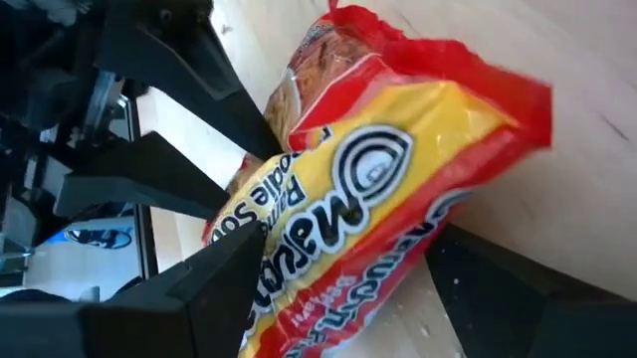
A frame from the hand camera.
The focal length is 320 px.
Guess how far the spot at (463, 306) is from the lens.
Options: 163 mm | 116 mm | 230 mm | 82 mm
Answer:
82 mm
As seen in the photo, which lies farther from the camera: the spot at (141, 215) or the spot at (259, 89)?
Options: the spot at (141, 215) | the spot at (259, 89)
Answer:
the spot at (141, 215)
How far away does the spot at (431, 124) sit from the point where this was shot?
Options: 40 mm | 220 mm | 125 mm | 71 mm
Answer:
71 mm
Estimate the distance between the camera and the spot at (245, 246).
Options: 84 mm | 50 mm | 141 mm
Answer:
84 mm
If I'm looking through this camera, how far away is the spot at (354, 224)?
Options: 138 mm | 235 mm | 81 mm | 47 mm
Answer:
81 mm
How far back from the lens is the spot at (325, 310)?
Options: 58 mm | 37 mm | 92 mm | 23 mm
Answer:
92 mm
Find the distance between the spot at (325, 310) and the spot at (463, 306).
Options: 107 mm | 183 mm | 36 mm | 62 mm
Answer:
36 mm
